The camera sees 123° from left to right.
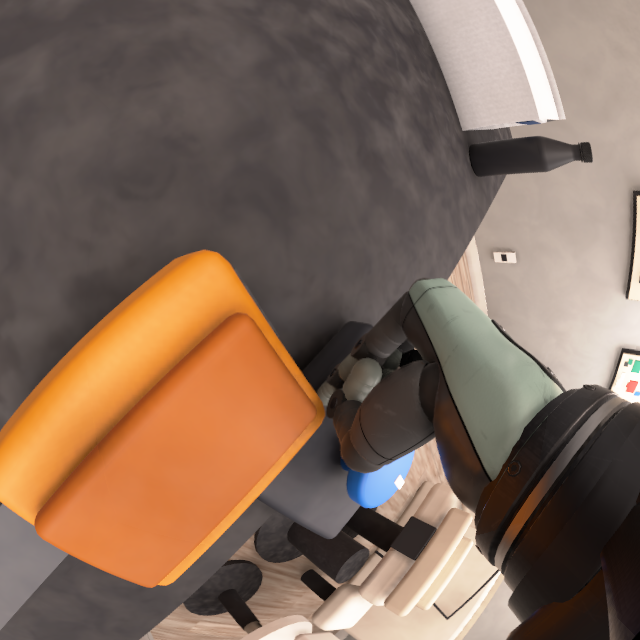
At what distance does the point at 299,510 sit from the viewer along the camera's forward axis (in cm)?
19.0

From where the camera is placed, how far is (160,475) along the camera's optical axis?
0.075 meters

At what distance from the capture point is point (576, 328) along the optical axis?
2036 mm

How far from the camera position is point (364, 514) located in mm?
1645

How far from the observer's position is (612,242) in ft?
4.571

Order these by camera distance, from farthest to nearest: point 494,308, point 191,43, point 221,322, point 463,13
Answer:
point 494,308, point 463,13, point 191,43, point 221,322

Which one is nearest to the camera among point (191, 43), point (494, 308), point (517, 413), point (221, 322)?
point (517, 413)

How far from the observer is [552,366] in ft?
8.117

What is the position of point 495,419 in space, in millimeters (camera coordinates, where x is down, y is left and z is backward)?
(25, -44, -64)

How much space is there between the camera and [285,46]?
6.47 inches

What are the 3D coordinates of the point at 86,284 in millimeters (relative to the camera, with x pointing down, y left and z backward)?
(-18, 116, -116)

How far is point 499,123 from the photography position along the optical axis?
331 millimetres

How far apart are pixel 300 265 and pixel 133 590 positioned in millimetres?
285

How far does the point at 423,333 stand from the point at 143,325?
0.319ft

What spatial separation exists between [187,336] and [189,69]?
0.551ft

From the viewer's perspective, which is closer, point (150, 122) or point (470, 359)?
point (470, 359)

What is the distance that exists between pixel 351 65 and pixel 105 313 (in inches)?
11.40

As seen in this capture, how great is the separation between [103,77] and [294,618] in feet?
5.419

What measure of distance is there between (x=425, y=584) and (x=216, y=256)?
5.141 feet

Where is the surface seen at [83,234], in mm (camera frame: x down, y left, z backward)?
(-42, 117, -111)

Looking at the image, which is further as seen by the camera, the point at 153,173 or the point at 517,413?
the point at 153,173

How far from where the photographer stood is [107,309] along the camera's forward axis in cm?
12.5
